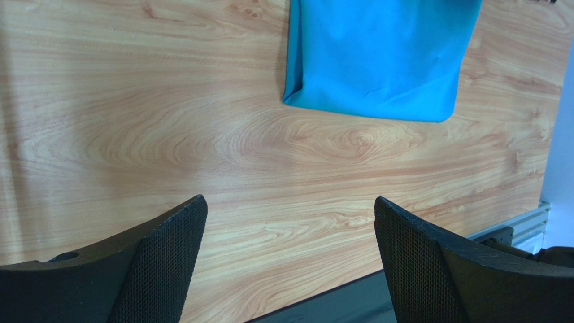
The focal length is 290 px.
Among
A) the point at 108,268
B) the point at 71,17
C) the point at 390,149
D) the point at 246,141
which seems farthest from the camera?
the point at 390,149

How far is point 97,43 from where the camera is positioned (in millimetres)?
176

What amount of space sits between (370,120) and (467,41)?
0.489 feet

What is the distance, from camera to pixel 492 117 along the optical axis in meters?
0.453

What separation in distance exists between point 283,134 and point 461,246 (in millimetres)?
190

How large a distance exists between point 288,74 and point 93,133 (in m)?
0.149

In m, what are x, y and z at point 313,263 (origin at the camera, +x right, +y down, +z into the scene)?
(0.024, 0.104, 0.305)

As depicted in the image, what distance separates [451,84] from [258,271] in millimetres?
295

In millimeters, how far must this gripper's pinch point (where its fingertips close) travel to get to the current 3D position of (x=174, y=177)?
108

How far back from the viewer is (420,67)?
0.976 ft

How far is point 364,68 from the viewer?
0.264 metres

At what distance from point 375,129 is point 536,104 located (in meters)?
0.427

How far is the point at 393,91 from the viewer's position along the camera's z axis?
28.4cm

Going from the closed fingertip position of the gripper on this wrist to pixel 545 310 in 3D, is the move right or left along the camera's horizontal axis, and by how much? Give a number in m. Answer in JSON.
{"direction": "right", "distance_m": 0.046}

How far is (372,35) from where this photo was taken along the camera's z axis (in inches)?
10.47

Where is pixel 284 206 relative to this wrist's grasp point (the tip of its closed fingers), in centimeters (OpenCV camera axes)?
(-0.5, 2.0, 12.3)

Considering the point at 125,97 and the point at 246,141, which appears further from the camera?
the point at 246,141

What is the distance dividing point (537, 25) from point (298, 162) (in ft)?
1.667

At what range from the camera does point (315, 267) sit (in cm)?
30.8

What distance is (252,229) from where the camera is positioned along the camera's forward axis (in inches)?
10.17

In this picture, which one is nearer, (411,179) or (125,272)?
(125,272)

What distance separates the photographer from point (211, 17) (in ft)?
0.682

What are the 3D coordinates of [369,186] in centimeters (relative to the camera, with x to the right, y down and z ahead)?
(8.9, 2.5, 33.0)

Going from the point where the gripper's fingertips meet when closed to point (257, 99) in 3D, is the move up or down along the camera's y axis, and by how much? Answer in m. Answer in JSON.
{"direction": "up", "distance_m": 0.072}

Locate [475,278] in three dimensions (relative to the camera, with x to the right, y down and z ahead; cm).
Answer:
(4.2, 2.6, 6.6)

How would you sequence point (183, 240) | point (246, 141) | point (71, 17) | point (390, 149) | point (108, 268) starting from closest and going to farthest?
1. point (108, 268)
2. point (183, 240)
3. point (71, 17)
4. point (246, 141)
5. point (390, 149)

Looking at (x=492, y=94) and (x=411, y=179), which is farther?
(x=492, y=94)
